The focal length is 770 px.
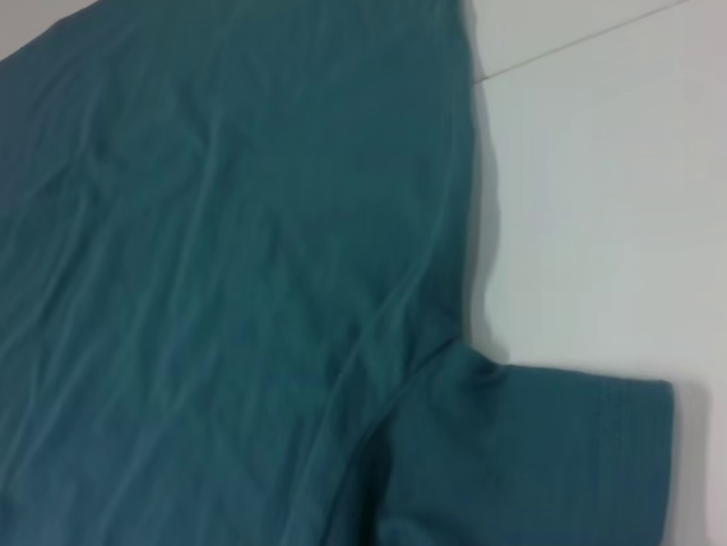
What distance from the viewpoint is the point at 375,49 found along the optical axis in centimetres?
41.2

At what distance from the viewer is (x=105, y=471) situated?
0.337 m

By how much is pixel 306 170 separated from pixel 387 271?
0.092 m

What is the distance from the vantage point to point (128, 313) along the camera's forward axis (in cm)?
39.4

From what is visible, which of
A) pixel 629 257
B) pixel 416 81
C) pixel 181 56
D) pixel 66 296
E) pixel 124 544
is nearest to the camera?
pixel 629 257

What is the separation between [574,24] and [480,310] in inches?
5.76

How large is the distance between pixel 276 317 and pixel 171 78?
0.815 feet

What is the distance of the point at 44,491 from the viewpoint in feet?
1.147

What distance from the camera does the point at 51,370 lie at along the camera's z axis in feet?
1.310

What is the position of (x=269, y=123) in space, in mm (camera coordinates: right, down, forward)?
(-52, -82, 425)

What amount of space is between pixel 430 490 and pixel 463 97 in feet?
0.601

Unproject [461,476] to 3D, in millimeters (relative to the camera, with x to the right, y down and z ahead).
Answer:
(32, 66, 252)

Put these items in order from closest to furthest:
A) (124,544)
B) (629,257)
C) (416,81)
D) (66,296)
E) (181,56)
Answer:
(629,257), (124,544), (416,81), (66,296), (181,56)

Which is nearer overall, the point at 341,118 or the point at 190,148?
the point at 341,118

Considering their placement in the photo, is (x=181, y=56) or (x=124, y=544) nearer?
(x=124, y=544)

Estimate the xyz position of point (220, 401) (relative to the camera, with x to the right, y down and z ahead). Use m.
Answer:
(-0.060, 0.054, 0.324)

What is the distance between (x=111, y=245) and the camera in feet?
1.439

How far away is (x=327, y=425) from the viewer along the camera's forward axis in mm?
288

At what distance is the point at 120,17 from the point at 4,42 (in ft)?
0.610

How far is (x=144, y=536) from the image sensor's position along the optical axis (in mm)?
304

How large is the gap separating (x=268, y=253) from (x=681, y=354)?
191 millimetres

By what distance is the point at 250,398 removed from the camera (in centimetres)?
31.7

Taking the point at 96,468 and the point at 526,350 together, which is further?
the point at 96,468
